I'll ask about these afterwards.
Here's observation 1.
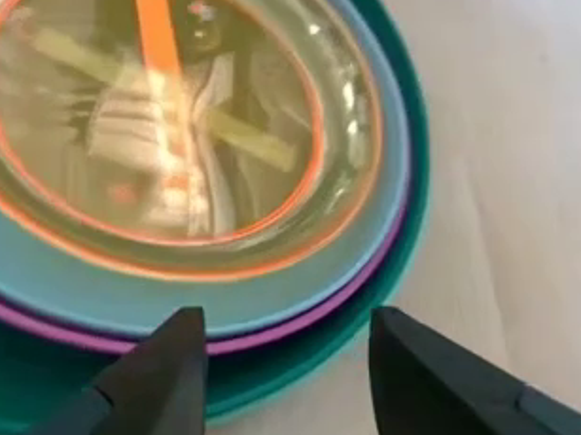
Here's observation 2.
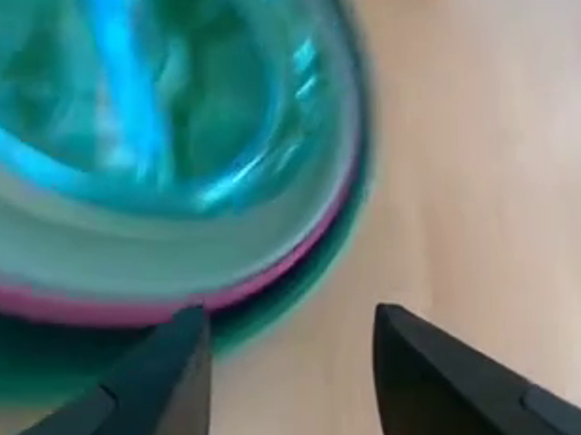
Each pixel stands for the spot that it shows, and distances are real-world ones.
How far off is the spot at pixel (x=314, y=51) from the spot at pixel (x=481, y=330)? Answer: 137 mm
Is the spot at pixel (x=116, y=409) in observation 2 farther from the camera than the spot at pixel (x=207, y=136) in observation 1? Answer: no
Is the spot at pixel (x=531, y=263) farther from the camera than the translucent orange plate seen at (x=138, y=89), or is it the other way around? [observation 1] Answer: the spot at pixel (x=531, y=263)
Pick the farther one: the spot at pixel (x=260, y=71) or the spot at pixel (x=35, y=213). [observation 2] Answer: the spot at pixel (x=260, y=71)
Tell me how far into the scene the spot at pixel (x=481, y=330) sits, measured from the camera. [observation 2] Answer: 271 mm
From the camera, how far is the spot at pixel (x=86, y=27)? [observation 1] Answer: 208 mm
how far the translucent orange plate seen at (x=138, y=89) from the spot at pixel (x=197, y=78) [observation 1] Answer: 22 mm
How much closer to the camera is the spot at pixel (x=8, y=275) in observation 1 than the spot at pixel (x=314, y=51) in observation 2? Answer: 90 mm
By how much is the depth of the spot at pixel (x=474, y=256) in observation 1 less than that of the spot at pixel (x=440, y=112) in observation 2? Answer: 56 mm
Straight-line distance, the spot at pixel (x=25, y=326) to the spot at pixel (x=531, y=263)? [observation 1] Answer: 219 mm
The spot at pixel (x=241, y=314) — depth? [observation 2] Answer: 177 mm
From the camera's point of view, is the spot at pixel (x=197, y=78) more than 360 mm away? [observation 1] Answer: no
